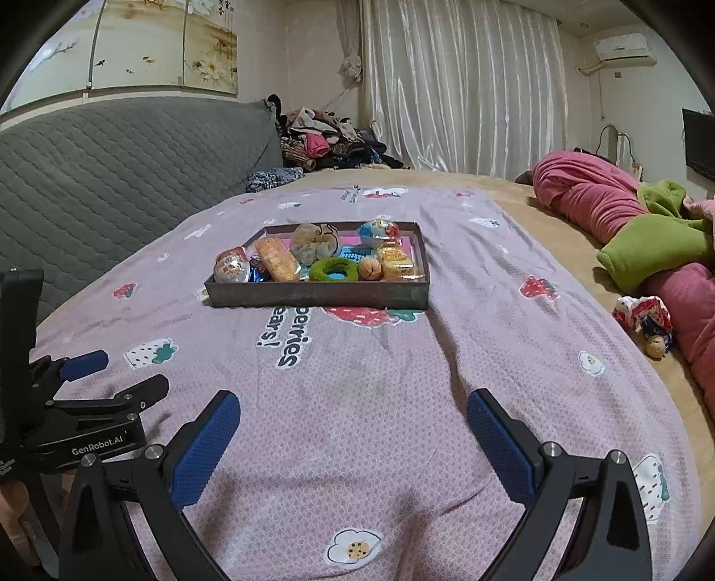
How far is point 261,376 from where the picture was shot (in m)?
0.233

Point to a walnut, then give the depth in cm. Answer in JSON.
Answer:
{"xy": [370, 268], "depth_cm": 35.6}

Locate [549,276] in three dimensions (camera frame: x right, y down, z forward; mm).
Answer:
(314, -57, 360)

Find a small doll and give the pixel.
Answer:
[646,320]

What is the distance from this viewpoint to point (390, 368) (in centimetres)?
23.0

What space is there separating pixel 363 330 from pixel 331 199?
0.599 m

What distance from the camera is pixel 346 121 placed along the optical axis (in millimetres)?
2075

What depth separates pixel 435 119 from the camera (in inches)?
79.05

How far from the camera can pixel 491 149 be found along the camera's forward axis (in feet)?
6.985

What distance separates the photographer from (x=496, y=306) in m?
0.293

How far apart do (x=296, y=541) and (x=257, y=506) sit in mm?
33

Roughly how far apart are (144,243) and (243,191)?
0.677 metres

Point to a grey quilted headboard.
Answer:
[112, 179]

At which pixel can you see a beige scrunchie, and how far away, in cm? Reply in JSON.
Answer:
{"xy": [315, 242], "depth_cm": 43.4}

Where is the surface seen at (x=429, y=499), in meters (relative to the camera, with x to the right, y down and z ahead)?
(0.045, 0.114, 0.134)

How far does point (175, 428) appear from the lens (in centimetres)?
17.6

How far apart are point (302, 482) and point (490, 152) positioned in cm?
295.9

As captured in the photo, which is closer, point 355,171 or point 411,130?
point 355,171

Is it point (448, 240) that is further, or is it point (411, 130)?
point (411, 130)

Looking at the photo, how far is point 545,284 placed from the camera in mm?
327

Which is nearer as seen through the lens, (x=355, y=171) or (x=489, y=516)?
(x=489, y=516)
